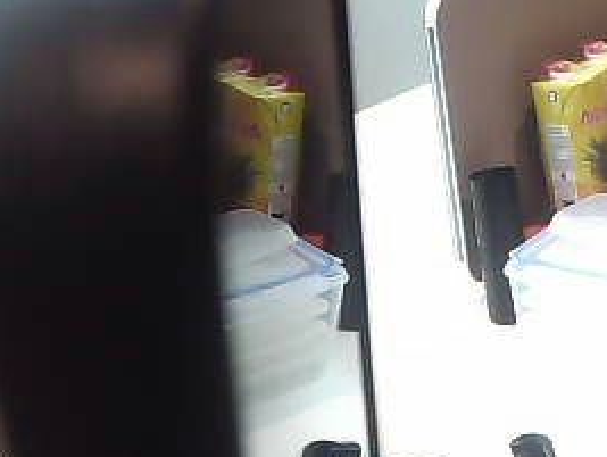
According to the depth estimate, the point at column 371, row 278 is 1.231 metres from the camera.
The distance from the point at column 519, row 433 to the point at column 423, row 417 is 0.094 metres.
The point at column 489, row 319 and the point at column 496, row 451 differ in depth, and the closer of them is the point at column 496, row 451.
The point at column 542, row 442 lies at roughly 0.805 metres from the camera.
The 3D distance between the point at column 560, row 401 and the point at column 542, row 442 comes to 0.105 metres.
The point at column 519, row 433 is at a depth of 0.868 metres.
